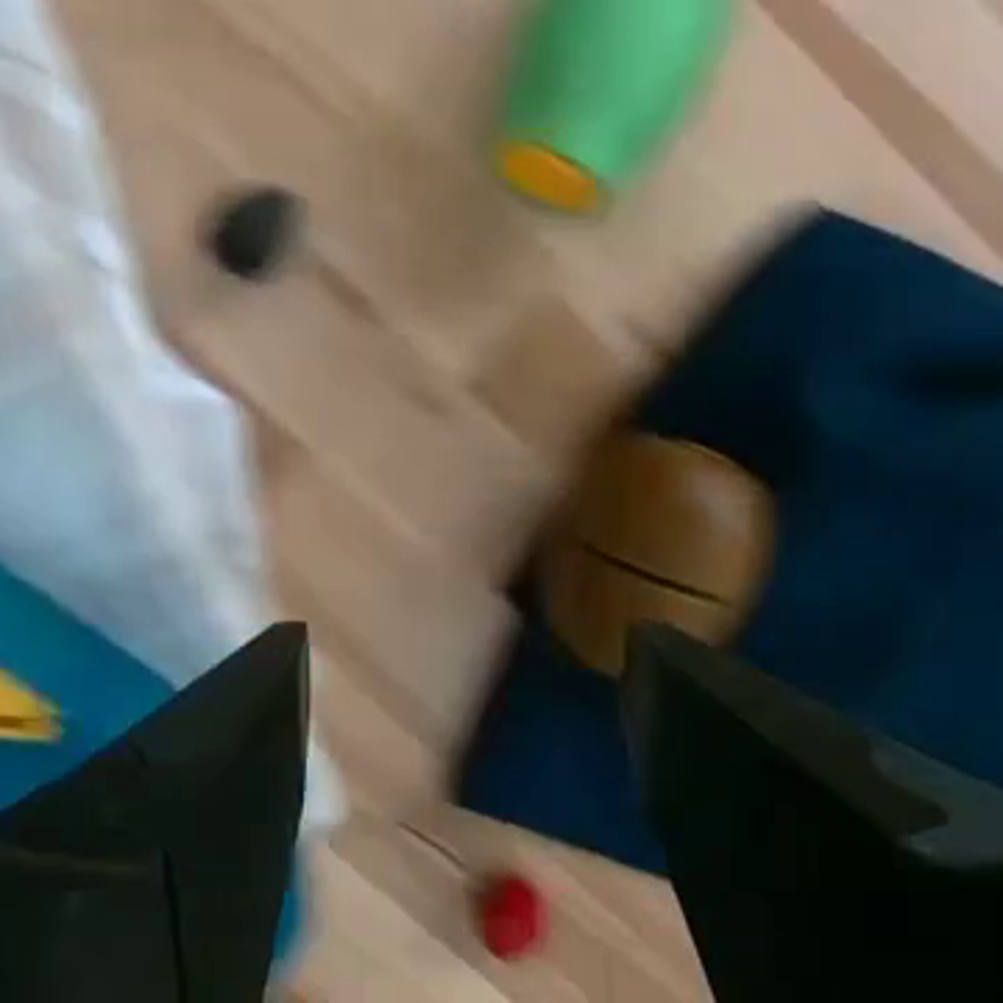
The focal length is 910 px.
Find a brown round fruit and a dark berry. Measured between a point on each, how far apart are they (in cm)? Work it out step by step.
Brown round fruit: at (658, 547), depth ≈ 22.7 cm
Dark berry: at (249, 229), depth ≈ 24.5 cm
Gap in the image plane ≈ 13.6 cm
Depth gap = 24.5 - 22.7 = 1.8 cm
Straight-line distance = √(gap in the image plane² + depth gap²) = √(13.6² + 1.8²) = 13.7 cm
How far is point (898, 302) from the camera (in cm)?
23.5
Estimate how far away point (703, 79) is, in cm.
23.0
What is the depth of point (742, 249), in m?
0.261
